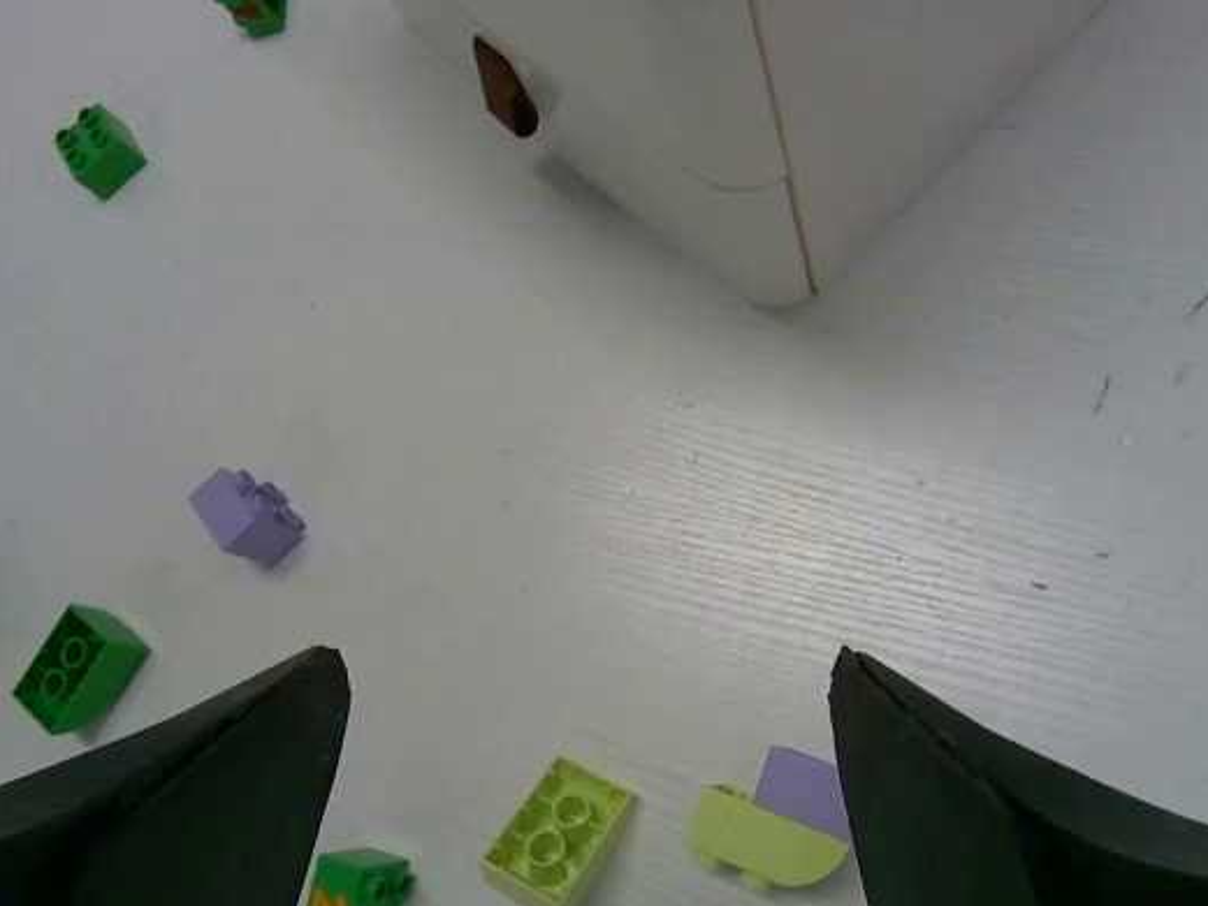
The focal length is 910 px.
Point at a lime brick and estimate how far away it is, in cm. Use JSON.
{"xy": [559, 837], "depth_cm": 30.4}
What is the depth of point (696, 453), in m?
0.341
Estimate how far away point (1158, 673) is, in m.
0.280
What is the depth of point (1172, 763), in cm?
27.3
